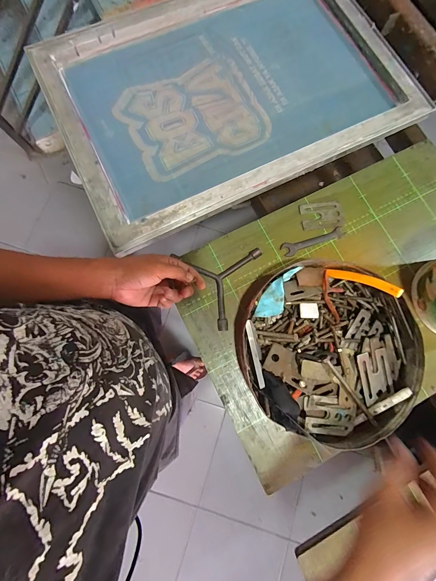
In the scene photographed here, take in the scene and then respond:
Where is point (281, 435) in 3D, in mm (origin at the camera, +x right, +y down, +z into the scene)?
(102, 224, 467)

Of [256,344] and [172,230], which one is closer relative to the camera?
[256,344]

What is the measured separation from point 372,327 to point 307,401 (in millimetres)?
161

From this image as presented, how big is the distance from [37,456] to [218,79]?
0.664 metres

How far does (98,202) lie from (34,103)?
4.194 feet

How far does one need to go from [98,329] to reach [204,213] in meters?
0.260

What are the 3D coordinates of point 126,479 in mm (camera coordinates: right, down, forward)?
(-85, 177, 291)

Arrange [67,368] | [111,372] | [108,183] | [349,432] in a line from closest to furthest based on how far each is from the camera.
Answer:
[67,368]
[111,372]
[349,432]
[108,183]

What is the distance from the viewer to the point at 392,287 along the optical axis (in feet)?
1.354

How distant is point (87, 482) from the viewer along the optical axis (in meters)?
0.250

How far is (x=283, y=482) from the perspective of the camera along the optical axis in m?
0.457

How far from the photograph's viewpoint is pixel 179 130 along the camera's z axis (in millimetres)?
544

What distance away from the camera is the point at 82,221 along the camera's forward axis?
166.5cm

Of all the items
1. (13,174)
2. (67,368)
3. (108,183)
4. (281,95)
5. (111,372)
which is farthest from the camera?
(13,174)

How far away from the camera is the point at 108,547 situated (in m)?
0.256

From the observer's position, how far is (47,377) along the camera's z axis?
0.268 m

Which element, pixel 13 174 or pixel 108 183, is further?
pixel 13 174

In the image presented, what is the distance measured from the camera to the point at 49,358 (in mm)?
281

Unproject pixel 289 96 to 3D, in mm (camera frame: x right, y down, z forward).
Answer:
(149, -403, 557)

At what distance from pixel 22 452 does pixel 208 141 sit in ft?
1.743

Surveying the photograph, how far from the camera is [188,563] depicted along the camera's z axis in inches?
52.39

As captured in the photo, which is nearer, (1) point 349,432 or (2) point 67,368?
(2) point 67,368

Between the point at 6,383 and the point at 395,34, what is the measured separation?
886mm
